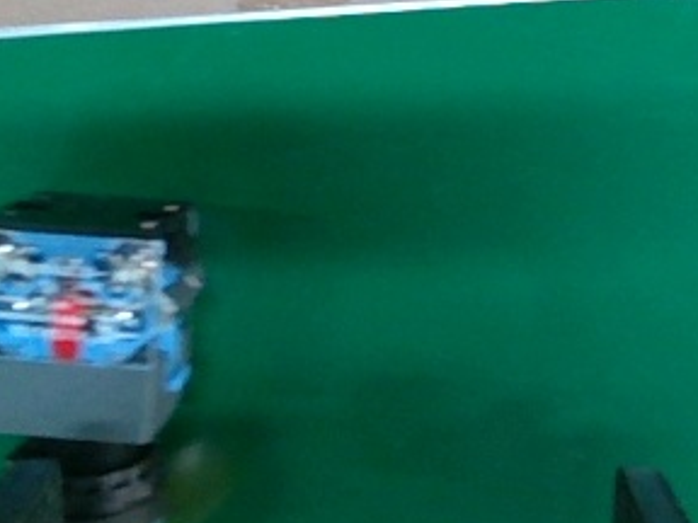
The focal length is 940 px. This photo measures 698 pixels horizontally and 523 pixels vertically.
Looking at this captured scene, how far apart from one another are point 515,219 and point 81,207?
0.271 feet

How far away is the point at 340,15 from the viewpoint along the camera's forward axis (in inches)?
6.83

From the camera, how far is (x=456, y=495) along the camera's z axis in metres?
0.199

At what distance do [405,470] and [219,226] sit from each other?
0.063m

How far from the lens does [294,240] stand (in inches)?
7.36

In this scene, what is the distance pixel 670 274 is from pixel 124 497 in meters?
0.110

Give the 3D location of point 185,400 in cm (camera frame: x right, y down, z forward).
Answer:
(-3.3, 2.8, 19.9)

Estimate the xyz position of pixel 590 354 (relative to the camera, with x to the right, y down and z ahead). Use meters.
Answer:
(0.048, 0.018, 0.188)

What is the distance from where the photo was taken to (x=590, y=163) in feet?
0.581

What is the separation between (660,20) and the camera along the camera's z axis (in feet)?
0.551

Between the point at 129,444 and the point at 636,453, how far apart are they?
0.100 m

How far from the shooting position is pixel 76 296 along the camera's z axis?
0.545 feet

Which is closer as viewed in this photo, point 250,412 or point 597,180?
point 597,180

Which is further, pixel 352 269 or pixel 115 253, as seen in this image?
pixel 352 269

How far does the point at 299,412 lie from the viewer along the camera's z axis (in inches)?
7.76

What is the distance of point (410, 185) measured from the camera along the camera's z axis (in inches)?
7.14

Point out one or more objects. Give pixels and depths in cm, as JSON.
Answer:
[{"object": "yellow button", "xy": [76, 378], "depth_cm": 16.8}]
